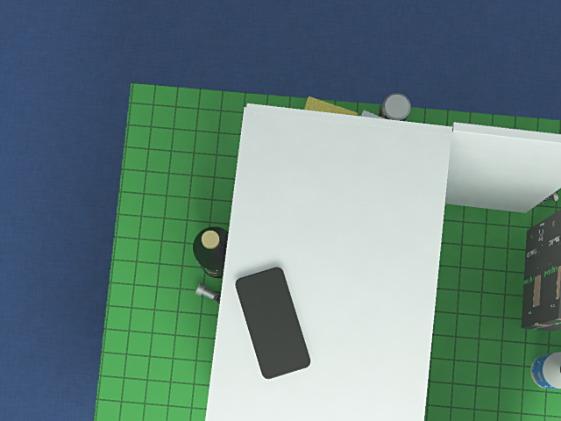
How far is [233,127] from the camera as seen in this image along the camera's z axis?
7.676ft

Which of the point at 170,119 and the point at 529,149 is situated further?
the point at 170,119

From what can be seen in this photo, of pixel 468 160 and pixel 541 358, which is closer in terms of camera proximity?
pixel 468 160

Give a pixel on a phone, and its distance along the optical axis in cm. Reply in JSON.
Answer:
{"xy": [273, 323], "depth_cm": 165.9}

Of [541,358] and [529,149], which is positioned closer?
[529,149]

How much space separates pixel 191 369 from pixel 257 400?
0.63 m

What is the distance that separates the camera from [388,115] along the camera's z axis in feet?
7.25

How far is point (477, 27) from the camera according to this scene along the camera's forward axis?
121.25 inches

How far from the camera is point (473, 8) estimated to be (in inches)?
121.56

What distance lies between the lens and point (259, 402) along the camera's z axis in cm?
165.1

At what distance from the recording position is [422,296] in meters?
1.67

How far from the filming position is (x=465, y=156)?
187.1 centimetres

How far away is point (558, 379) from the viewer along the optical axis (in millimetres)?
2126

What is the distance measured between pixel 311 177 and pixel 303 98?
2.207ft

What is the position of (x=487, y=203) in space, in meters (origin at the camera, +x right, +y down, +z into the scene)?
(0.397, -0.014, 2.254)

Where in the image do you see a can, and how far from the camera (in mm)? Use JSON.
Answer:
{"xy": [395, 107], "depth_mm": 2210}

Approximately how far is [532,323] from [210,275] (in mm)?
614

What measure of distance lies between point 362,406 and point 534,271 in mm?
681

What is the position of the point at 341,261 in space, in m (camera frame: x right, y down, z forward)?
(0.087, 0.073, 1.681)
